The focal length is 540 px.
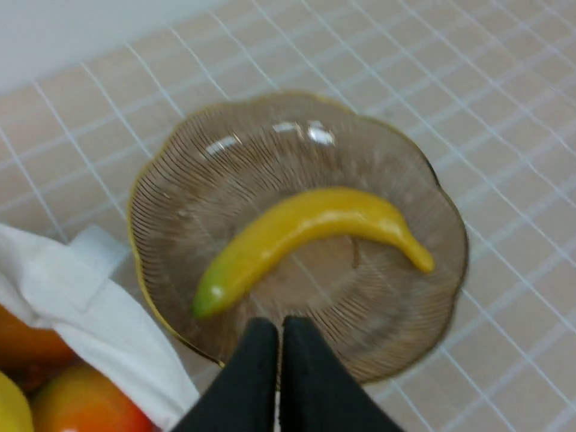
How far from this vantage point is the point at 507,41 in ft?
1.991

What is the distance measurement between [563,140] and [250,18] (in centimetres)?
33.7

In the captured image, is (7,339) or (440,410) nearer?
(7,339)

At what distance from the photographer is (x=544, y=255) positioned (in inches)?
18.01

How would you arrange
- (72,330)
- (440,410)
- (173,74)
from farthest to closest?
(173,74)
(440,410)
(72,330)

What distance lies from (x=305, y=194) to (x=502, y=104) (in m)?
0.273

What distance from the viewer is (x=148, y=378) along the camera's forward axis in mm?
273

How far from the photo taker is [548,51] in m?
0.606

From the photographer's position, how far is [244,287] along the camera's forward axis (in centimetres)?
37.7

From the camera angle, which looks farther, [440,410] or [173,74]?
[173,74]

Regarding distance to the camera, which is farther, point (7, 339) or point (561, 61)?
point (561, 61)

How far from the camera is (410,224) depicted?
0.420 metres

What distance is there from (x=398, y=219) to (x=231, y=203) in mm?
136

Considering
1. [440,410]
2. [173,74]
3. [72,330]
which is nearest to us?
[72,330]

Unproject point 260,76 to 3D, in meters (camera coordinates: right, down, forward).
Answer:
(-0.028, -0.138, 0.538)

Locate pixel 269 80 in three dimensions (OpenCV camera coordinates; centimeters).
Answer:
(-1.8, -13.4, 53.6)

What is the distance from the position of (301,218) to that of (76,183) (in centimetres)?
19.4

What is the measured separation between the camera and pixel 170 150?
435 millimetres

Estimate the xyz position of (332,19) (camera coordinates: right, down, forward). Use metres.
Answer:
(0.048, -0.213, 0.593)

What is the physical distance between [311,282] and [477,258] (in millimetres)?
142

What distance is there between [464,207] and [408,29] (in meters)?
0.229

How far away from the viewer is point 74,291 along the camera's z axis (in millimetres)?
267

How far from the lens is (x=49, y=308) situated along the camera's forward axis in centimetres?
26.7
